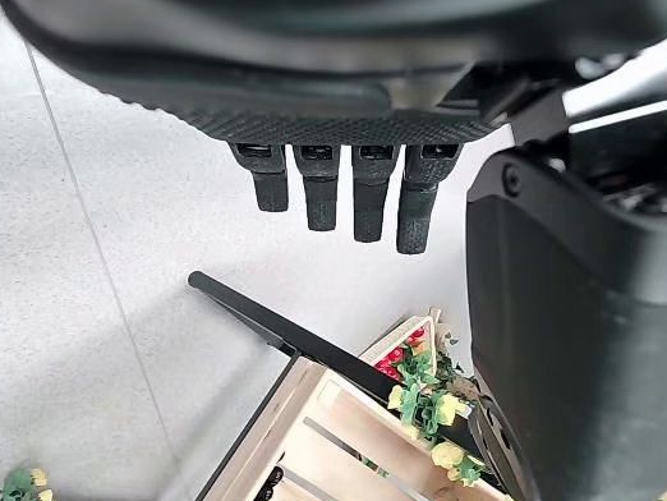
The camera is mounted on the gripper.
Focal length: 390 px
Q1. Distance of the point at (542, 93) from the lens? (Unit: centimetres)
A1. about 5.9 cm

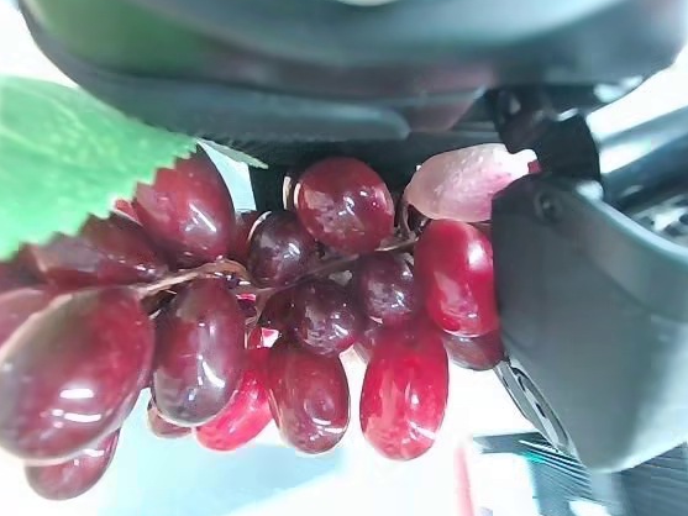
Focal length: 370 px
Q2. Distance of the point at (40, 100) from the lens? (Unit: centimetres)
A2. about 5.8 cm

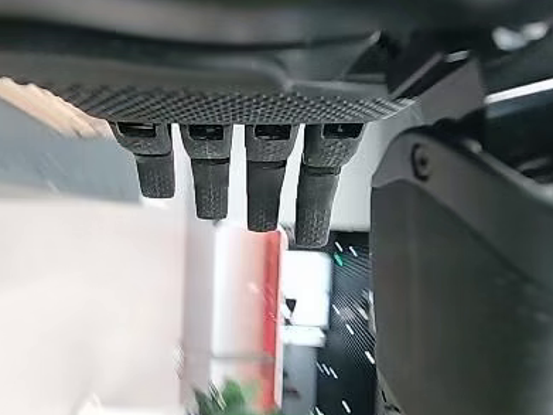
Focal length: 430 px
Q3. Distance of the point at (265, 190) from the lens? (Unit: centimetres)
A3. about 15.7 cm

